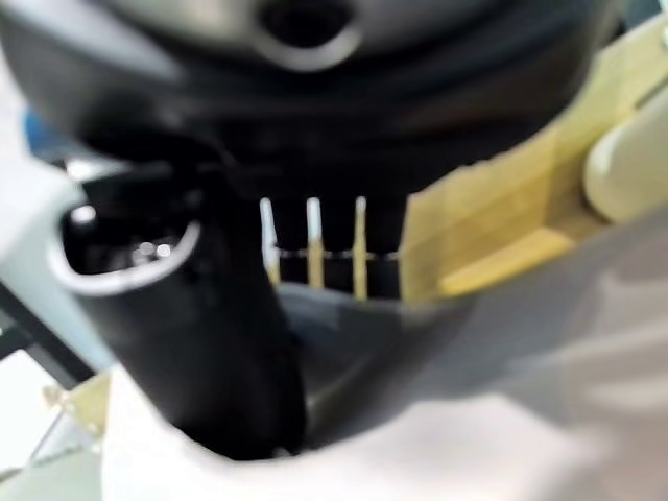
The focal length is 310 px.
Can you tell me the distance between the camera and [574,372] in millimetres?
81

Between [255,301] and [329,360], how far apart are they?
0.152ft

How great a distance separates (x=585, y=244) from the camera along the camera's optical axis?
90 mm

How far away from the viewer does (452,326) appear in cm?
10.3

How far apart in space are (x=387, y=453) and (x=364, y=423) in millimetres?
10

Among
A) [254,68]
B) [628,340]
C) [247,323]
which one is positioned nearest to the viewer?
[254,68]

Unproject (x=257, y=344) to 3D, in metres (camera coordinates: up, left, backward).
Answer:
(-0.018, 0.017, -0.067)

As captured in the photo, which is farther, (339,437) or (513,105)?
(339,437)

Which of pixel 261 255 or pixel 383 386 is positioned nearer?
pixel 261 255

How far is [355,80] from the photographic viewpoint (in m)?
0.045

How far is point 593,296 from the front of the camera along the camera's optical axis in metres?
0.072

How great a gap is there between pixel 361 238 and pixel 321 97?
9.9 centimetres

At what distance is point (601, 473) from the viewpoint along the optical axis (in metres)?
0.063

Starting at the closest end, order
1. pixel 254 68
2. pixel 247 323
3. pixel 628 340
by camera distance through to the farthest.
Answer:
pixel 254 68
pixel 247 323
pixel 628 340

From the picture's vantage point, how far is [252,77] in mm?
44

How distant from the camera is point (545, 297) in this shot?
0.249 ft

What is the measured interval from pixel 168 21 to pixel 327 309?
0.083 metres

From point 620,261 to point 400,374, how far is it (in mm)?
63

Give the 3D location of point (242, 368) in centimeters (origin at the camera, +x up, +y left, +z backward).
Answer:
(-2.3, 1.9, -6.6)

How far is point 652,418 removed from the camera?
0.069m

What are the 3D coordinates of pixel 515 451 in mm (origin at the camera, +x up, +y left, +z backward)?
(-41, -39, -67)
